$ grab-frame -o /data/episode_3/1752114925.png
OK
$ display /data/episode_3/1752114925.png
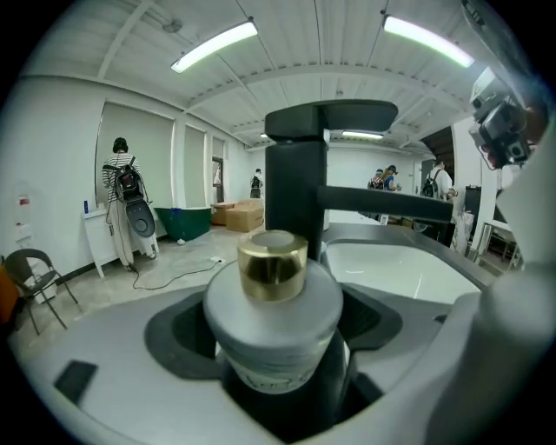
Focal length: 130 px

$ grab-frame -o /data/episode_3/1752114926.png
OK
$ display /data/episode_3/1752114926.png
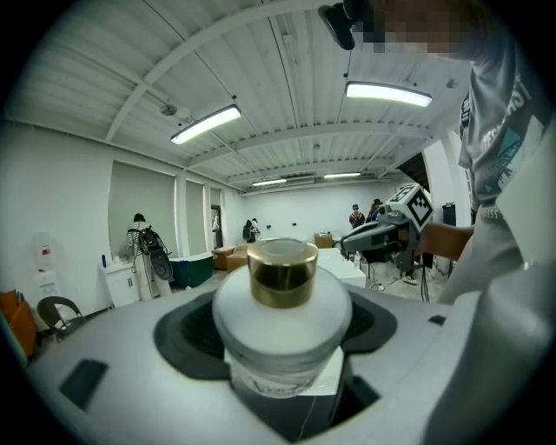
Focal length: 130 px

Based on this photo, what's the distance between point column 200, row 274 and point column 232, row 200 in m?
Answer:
Around 3.06 meters.
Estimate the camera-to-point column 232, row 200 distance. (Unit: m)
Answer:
Around 4.78 meters.
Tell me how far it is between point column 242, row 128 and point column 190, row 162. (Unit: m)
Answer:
Around 1.66 meters.
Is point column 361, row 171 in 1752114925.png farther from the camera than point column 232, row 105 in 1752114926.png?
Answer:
Yes.
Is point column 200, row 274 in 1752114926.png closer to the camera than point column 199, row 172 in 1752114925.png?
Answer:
Yes.
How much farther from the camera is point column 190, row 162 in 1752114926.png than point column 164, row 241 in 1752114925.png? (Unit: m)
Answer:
0.62 meters.
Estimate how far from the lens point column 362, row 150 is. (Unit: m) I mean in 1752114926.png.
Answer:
Around 2.83 meters.
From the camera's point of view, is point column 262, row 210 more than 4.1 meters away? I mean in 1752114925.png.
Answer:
No.
